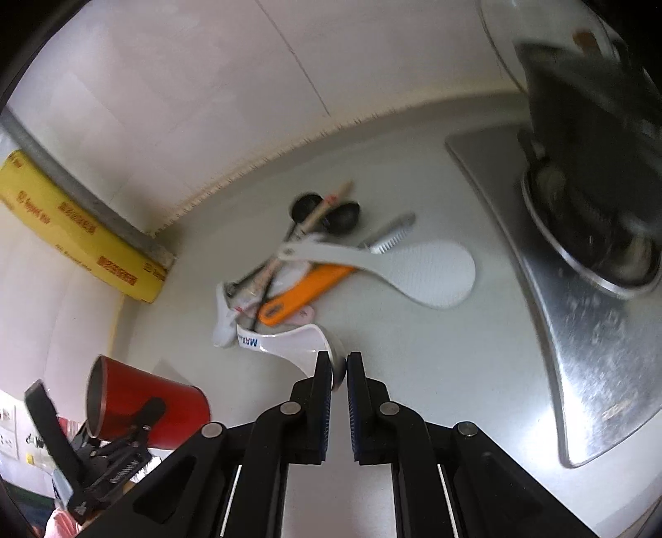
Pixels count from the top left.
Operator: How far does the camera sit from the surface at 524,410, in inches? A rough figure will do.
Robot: It's about 6 in away.
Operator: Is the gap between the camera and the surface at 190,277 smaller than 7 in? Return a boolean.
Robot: false
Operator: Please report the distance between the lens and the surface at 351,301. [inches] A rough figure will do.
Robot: Its depth is about 10 in.
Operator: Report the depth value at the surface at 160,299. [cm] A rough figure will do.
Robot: Roughly 42 cm from the viewpoint.
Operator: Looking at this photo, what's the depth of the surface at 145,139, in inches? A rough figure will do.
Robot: The surface at 145,139 sits about 12 in away.
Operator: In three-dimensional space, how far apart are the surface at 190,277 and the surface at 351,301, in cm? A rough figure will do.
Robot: The distance is about 31 cm.
